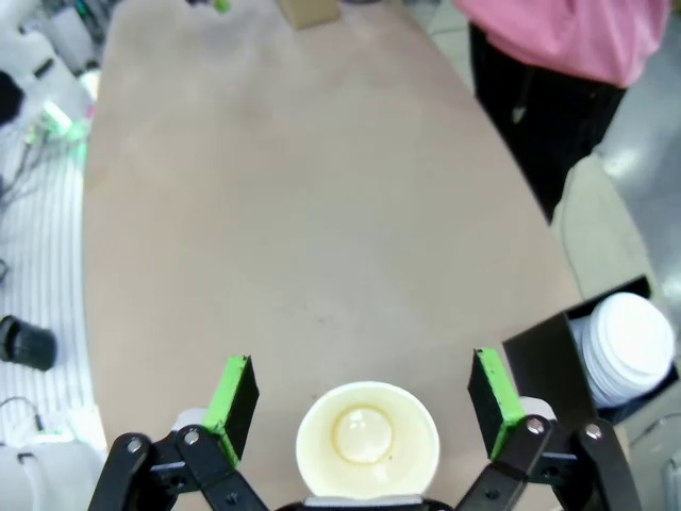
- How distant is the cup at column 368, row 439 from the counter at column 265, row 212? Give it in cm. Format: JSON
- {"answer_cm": 28.8}
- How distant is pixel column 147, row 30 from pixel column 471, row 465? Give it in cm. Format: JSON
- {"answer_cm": 92.4}
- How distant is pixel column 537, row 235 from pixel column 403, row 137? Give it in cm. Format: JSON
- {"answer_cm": 21.9}
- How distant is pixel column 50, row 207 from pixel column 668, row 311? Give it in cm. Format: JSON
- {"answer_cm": 218.2}
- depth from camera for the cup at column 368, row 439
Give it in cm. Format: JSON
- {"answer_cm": 37.2}
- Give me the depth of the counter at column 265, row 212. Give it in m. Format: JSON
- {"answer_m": 0.467}
